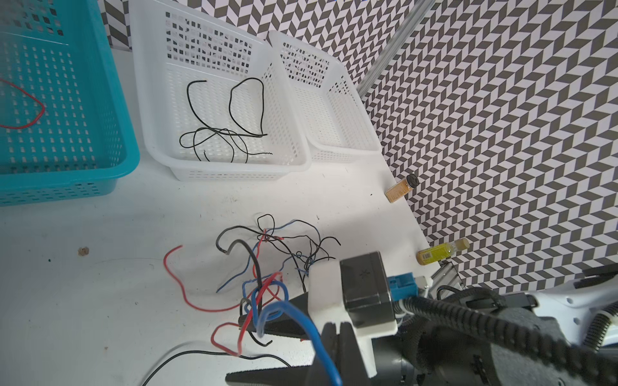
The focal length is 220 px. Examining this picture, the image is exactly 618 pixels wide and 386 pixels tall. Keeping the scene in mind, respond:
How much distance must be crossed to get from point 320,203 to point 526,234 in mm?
565

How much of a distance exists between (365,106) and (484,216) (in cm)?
57.7

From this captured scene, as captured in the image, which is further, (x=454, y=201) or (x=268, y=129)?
(x=454, y=201)

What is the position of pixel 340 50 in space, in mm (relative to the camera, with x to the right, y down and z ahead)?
(31, -492, 713)

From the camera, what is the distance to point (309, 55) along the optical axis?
2.144 ft

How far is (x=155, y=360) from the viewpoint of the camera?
288mm

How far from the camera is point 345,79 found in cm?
69.5

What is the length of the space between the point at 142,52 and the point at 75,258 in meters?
0.302

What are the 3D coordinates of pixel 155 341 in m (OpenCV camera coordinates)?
(-0.243, 0.169, 0.296)

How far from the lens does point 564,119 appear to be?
19.91 inches

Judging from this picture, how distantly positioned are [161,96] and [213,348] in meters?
0.467

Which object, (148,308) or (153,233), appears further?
(153,233)

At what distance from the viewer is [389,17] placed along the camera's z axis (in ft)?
2.243

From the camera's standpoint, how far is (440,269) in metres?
0.711

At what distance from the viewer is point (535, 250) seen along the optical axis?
1.917 feet

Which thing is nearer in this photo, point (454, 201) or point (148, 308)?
point (148, 308)

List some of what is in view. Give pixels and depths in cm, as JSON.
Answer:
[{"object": "yellow bottle", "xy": [440, 252], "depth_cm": 61.2}]

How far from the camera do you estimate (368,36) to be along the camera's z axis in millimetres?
714
